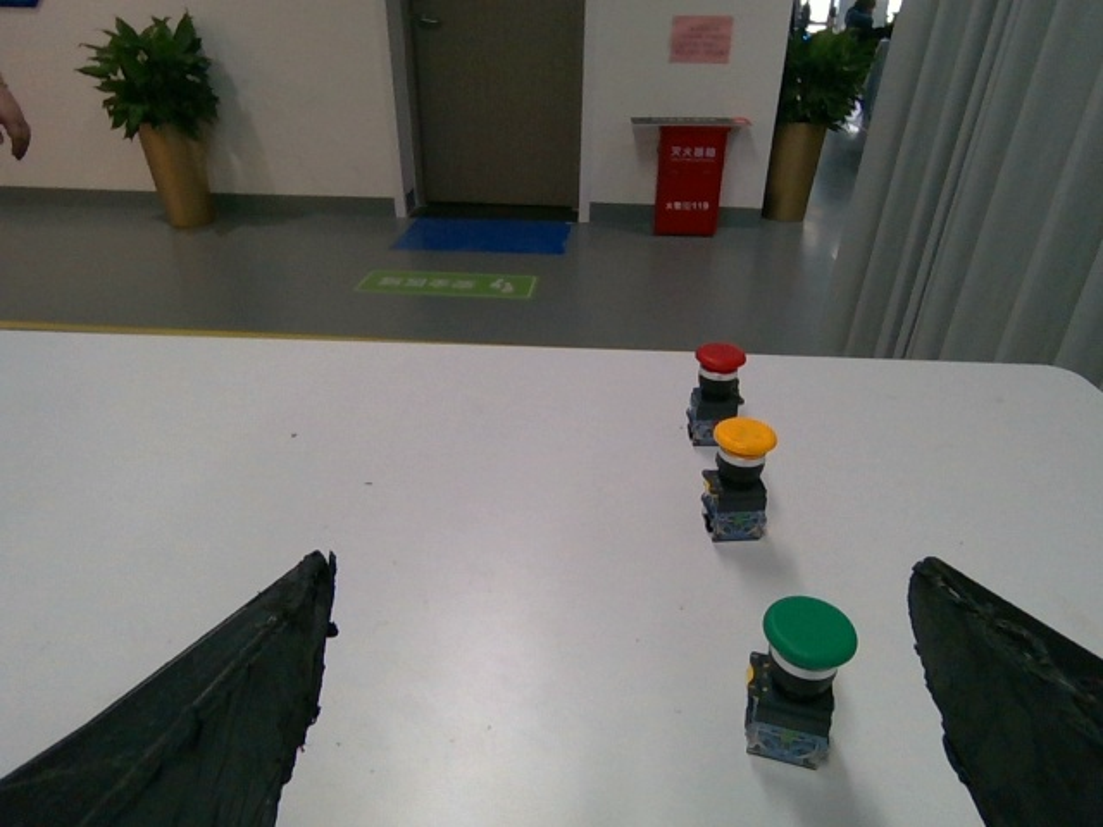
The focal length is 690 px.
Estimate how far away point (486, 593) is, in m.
0.400
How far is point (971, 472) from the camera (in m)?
0.510
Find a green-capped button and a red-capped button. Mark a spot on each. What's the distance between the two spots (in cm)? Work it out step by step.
Green-capped button: at (810, 633), depth ≈ 27.3 cm
Red-capped button: at (717, 357), depth ≈ 50.9 cm
Difference in the image plane ≈ 13.4 cm
Depth difference = 50.9 - 27.3 = 23.6 cm
Distance = √(difference in the image plane² + depth difference²) = √(13.4² + 23.6²) = 27.1 cm
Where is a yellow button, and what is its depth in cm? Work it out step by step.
Location: (745, 438)
Edges: (716, 437), (776, 437)
Apparent size = 776 - 716 = 60 px
True size ≈ 3.5 cm
Depth = focal length × true size / apparent size = 690 × 3.5 / 60 = 40.2 cm
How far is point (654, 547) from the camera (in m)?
0.436
